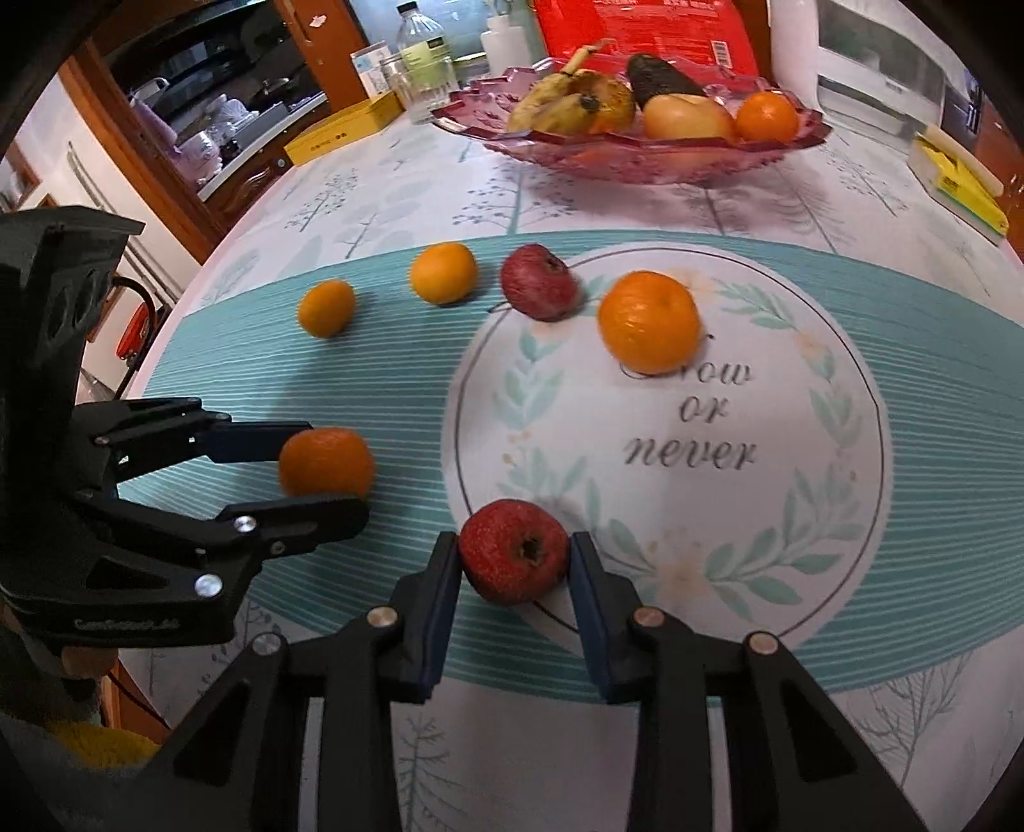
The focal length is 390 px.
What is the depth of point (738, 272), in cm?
16.6
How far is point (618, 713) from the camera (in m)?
0.103
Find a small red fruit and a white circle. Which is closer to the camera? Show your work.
Small red fruit: pixel (513, 551), depth ≈ 10.5 cm
White circle: pixel (673, 449), depth ≈ 13.8 cm
Comparison: 10.5 < 13.8
Closer: small red fruit
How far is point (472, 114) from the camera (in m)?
0.216
